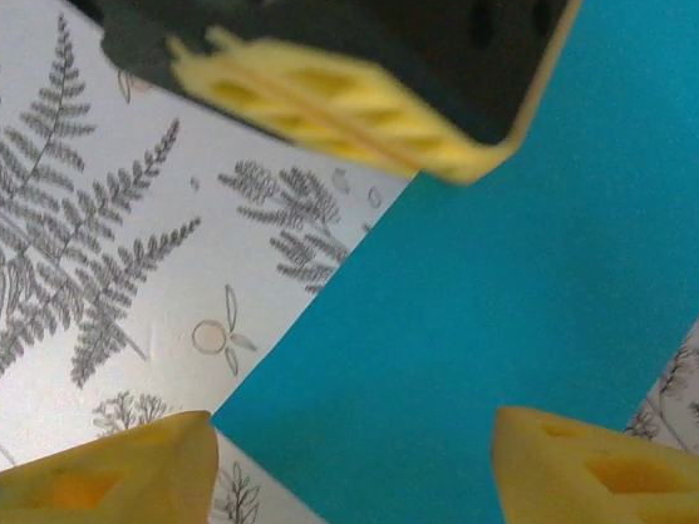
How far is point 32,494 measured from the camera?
64 mm

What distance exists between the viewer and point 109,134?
129mm

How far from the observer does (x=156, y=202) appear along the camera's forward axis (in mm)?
128

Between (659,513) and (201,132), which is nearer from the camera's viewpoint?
(659,513)

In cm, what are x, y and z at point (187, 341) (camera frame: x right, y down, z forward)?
(-4.1, 2.0, 12.4)

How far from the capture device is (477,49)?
0.164ft

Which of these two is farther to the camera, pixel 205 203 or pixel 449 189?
pixel 205 203

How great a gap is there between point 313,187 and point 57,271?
69mm

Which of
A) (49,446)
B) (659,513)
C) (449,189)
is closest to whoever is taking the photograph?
(659,513)

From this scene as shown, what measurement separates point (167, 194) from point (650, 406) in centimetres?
14.9

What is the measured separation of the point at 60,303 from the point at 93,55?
0.068m

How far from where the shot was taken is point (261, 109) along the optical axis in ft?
0.240

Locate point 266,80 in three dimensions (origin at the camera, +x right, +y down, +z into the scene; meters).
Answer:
(-0.010, -0.022, 0.060)

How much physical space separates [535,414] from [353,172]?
8.0 centimetres

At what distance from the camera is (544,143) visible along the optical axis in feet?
0.329

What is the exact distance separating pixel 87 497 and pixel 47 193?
83mm

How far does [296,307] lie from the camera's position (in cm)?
13.0

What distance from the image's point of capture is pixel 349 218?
0.446ft

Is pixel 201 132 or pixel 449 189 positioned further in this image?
pixel 201 132

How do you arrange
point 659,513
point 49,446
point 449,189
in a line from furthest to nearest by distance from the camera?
point 49,446 → point 449,189 → point 659,513

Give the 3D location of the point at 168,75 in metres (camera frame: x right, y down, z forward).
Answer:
(-0.026, -0.026, 0.068)

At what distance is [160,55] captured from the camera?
2.43 inches

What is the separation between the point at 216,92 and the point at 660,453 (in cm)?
8.3
